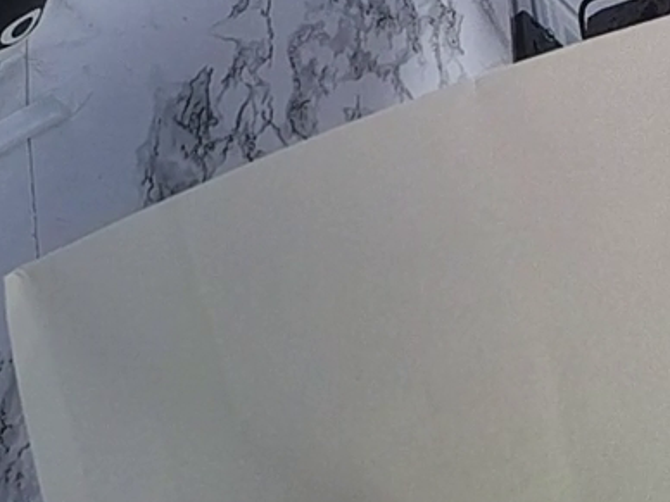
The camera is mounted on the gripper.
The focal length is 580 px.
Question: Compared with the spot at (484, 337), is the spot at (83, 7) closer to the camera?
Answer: No

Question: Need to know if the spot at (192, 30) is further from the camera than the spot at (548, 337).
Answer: Yes

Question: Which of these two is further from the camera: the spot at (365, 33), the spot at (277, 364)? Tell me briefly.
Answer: Farther: the spot at (365, 33)

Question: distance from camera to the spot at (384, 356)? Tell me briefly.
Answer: About 11 centimetres from the camera.

